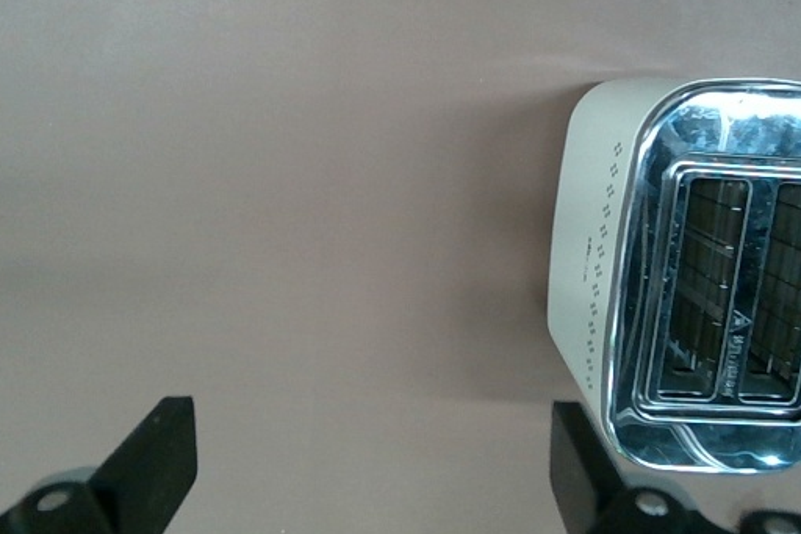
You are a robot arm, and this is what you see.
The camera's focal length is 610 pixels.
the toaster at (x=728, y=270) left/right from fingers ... right by 20.0 cm
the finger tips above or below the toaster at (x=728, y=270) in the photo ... below
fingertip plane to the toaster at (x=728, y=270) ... 19.8 cm
